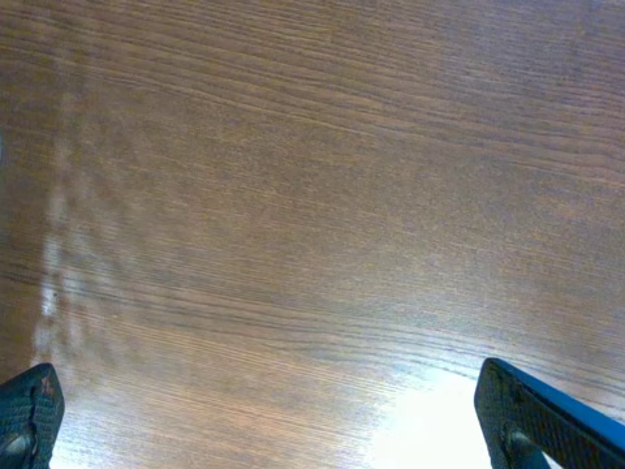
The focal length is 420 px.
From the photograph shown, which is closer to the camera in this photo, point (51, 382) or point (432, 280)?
point (51, 382)

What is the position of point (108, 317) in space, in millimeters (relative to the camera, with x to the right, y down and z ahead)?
(-162, 66, 322)

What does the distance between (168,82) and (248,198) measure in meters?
0.098

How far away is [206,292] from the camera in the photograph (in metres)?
0.318

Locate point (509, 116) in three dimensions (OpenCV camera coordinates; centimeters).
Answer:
(13.1, -7.9, 29.5)

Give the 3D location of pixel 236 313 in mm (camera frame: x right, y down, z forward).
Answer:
(-59, 61, 322)

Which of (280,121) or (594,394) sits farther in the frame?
(594,394)

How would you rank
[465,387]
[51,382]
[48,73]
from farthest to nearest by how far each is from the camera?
[465,387] → [48,73] → [51,382]

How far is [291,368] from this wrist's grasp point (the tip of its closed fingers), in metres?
0.246

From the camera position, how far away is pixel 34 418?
7.9 centimetres

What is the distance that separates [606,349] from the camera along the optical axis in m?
0.328

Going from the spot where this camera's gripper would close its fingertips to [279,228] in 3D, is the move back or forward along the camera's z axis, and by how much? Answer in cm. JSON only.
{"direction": "forward", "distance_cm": 21.4}

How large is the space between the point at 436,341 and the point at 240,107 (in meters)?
0.224

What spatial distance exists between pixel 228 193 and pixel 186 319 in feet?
0.344

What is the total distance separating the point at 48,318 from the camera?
0.322 meters

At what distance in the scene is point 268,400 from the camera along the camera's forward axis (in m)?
0.336

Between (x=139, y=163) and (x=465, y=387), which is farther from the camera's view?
(x=465, y=387)

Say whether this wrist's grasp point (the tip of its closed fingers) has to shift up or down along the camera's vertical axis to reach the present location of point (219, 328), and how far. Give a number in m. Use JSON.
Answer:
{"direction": "down", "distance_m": 0.040}

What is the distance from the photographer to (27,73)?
286 mm

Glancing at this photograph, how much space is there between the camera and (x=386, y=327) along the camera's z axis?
32.4 cm

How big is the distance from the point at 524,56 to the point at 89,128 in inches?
11.90

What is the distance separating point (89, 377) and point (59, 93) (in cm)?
22.5

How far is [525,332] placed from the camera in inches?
12.80

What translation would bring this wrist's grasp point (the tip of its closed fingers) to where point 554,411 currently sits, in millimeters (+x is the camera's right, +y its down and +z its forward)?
(52, -3, -18)

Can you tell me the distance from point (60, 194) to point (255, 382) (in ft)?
0.688

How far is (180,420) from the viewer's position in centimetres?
34.0

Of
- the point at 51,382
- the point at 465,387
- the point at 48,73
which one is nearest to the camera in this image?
the point at 51,382
